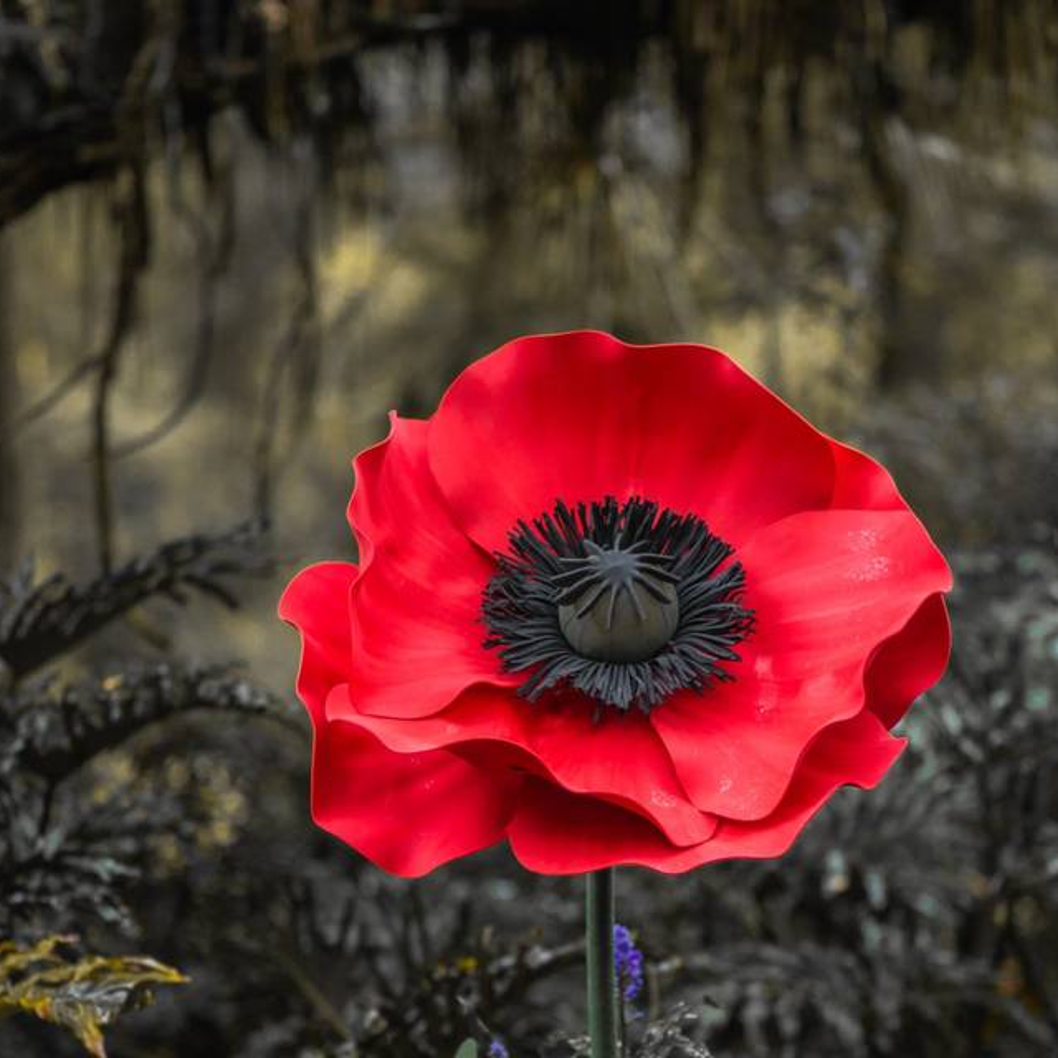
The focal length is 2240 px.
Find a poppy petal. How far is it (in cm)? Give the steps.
Pixel: (622, 437)
Edge pixels: (433, 427), (827, 450)
Size in pixels = sqrt((827 - 433)^2 + (450 - 427)^2) = 395 px
True size ≈ 36.6 cm
Depth = focal length * true size / size in pixels = 2240 * 36.6 / 395 = 207.6 cm
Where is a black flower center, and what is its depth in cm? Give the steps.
Pixel: (617, 602)
Edge pixels: (485, 599), (749, 612)
Size in pixels = sqrt((749 - 485)^2 + (612 - 599)^2) = 264 px
True size ≈ 23.0 cm
Depth = focal length * true size / size in pixels = 2240 * 23.0 / 264 = 195.2 cm
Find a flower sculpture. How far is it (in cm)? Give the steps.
Pixel: (609, 620)
Edge pixels: (301, 680), (941, 556)
Size in pixels = sqrt((941 - 301)^2 + (680 - 556)^2) = 652 px
True size ≈ 56.6 cm
Depth = focal length * true size / size in pixels = 2240 * 56.6 / 652 = 194.5 cm
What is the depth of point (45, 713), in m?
2.723
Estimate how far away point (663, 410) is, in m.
2.093
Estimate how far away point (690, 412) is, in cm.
209.2
